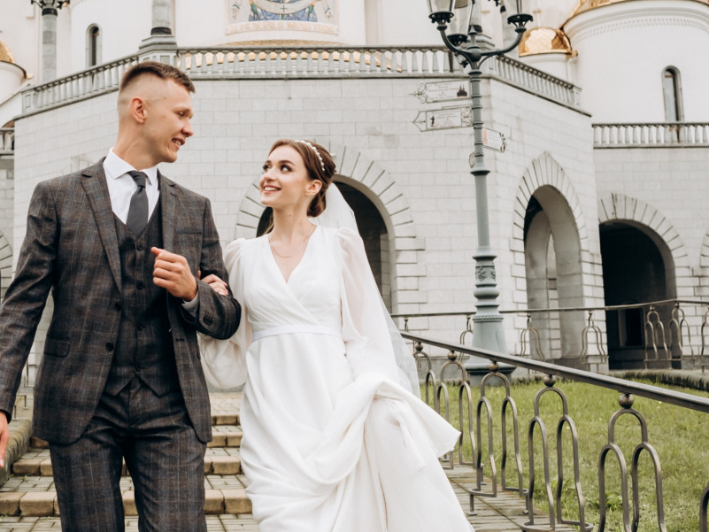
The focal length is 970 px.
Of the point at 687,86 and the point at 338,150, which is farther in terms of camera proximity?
the point at 687,86

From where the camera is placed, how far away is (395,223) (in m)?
18.1

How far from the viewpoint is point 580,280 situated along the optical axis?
2095cm

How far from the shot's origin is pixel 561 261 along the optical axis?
70.6 feet

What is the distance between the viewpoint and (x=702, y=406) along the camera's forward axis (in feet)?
13.1

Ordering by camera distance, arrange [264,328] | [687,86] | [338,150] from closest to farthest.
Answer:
[264,328] < [338,150] < [687,86]

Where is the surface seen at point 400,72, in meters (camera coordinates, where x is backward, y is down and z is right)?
(-18.24, -3.65, 0.86)

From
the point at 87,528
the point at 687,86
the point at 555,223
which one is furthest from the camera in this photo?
the point at 687,86

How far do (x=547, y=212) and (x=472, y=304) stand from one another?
422cm

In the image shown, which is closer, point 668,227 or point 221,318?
point 221,318

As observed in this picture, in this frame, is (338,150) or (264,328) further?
(338,150)

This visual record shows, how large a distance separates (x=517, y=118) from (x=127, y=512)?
46.0 feet

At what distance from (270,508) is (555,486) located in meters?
3.46

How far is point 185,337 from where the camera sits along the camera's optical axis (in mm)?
3234

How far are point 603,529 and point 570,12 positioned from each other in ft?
109

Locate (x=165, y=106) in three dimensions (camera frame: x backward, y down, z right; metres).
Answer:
(-3.28, -0.55, -0.65)

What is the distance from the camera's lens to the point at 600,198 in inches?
957

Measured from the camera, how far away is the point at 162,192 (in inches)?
132

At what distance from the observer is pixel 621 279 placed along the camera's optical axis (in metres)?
28.2

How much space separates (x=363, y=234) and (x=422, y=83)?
3.97m

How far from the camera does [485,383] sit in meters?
5.90

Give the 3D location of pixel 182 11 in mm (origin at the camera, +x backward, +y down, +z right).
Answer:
(-23379, -6308, -4235)

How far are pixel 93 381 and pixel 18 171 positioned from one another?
1821cm
